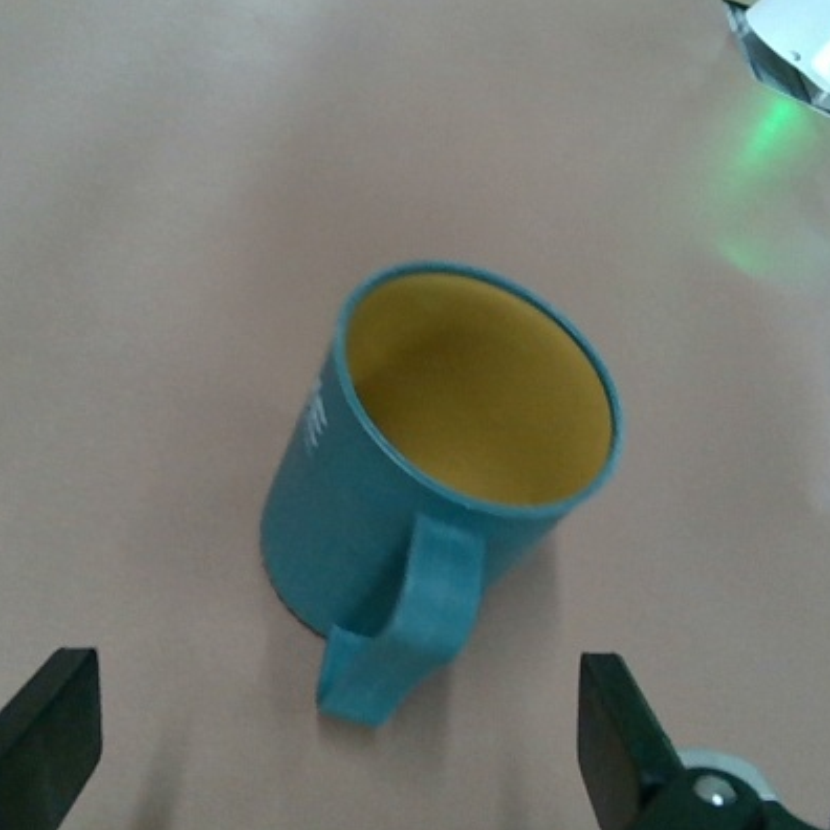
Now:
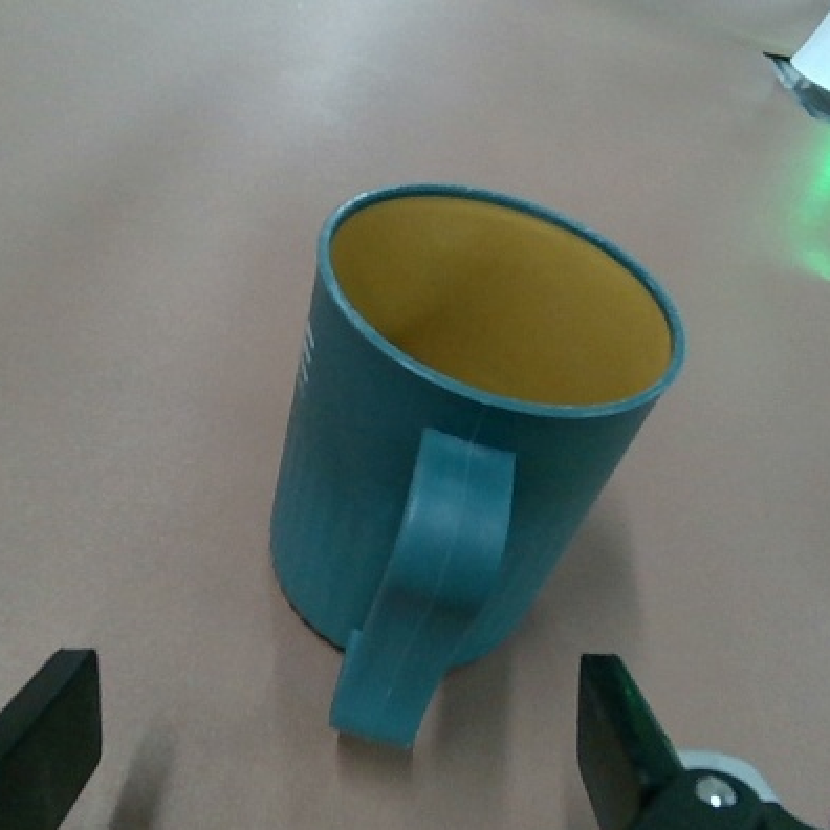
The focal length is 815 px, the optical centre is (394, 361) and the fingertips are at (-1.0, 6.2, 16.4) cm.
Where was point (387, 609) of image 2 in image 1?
[384, 653]
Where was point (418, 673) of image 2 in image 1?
[396, 684]
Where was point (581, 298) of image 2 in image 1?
[541, 365]
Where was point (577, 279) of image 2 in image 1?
[539, 349]
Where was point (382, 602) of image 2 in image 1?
[381, 648]
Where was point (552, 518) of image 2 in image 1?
[504, 558]
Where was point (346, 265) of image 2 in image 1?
[352, 344]
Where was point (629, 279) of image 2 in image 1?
[582, 359]
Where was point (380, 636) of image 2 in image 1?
[373, 664]
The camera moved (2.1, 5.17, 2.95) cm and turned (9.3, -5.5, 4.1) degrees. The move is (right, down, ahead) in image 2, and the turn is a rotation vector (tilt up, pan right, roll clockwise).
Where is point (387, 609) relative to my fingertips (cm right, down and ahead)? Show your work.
Same point in image 1: (384, 653)
Lens distortion: small
With the camera's turn undone = (384, 653) rotated by (-9.3, 5.5, -4.1) degrees = (492, 812)
Shift in y = 812 - 609 = 203 px
Pixels from centre = 812 - 361 = 451 px
Depth = (focal length * move down - pixels from centre * move ahead) / shift = (815 * 5.17 - 451 * 2.95) / 203 = (4213.55 - 1330.45) / 203 = 2883.1 / 203 = 14.2 cm
Right of the camera = (x - centre x) * depth / focal length = (387 - 394) * 14.2 / 815 = -0.1 cm
Down from the camera = (y - centre y) * depth / focal length = (609 - 361) * 14.2 / 815 = 4.3 cm
From the fingertips = (right, down, depth) - fingertips = (-0.1, 4.3, 14.2) - (-1.0, 6.2, 16.4) = (0.9, -1.9, -2.2) cm
Between the fingers? no
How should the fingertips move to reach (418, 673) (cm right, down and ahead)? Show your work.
Same point in image 1: (396, 684)
Lens distortion: small
With the camera's turn undone = (396, 684) rotated by (-9.3, 5.5, -4.1) degrees = (508, 848)
Shift in y = 848 - 673 = 175 px
Pixels from centre = 848 - 361 = 487 px
Depth = (focal length * move down - pixels from centre * move ahead) / shift = (815 * 5.17 - 487 * 2.95) / 175 = (4213.55 - 1436.65) / 175 = 2776.9 / 175 = 15.9 cm
Right of the camera = (x - centre x) * depth / focal length = (418 - 394) * 15.9 / 815 = 0.5 cm
Down from the camera = (y - centre y) * depth / focal length = (673 - 361) * 15.9 / 815 = 6.1 cm
From the fingertips = (right, down, depth) - fingertips = (0.5, 6.1, 15.9) - (-1.0, 6.2, 16.4) = (1.5, -0.1, -0.5) cm
Between the fingers? yes
